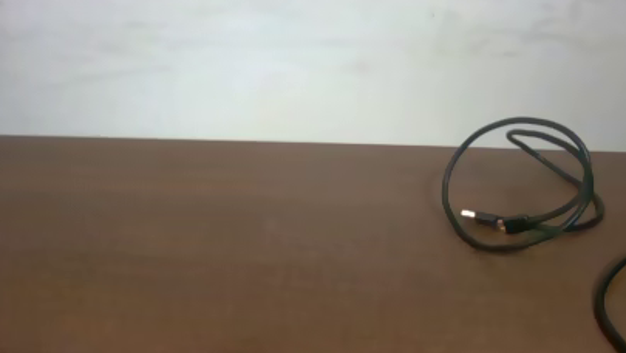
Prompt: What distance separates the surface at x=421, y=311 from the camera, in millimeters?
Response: It's 353 millimeters away.

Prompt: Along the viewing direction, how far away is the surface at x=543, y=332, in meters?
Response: Somewhere near 0.324 meters.

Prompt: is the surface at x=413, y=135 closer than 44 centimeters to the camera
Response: Nope.

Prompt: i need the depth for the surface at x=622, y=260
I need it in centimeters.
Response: The camera is 38.4 centimeters from the surface at x=622, y=260.

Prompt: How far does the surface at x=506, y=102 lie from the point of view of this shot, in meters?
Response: I'd estimate 0.573 meters.

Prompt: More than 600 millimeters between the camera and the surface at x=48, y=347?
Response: Nope.

